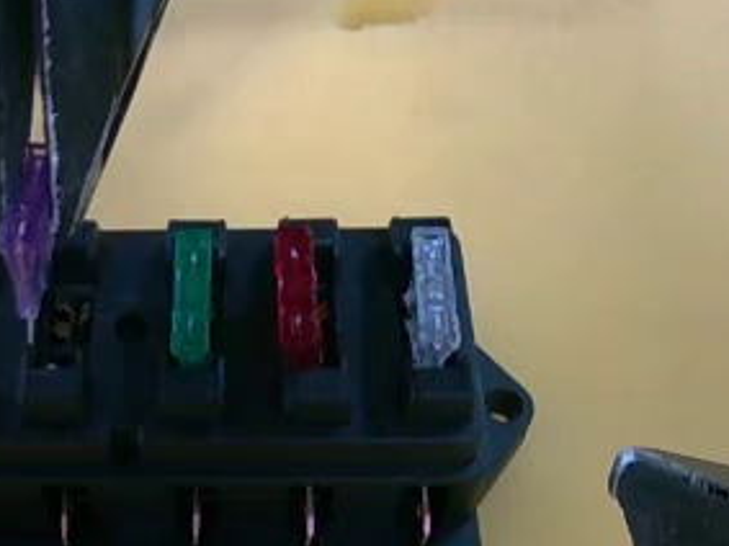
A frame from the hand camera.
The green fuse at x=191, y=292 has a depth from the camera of 12 centimeters.
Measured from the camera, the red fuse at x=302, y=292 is 13 centimeters away.
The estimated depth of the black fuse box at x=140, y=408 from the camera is 12 centimeters.
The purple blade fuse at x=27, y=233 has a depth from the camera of 11 centimeters.
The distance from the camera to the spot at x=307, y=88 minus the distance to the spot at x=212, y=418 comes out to 8 centimeters.
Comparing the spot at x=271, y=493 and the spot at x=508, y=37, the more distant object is the spot at x=508, y=37.
